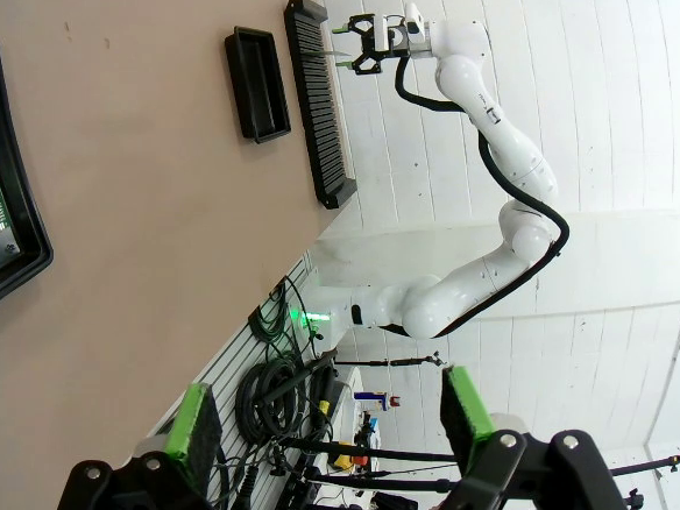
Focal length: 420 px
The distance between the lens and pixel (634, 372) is 208 centimetres.
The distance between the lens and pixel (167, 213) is 46 centimetres.
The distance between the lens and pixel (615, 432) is 225 centimetres.
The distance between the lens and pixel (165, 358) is 44 centimetres.
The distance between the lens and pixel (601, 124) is 172 centimetres.
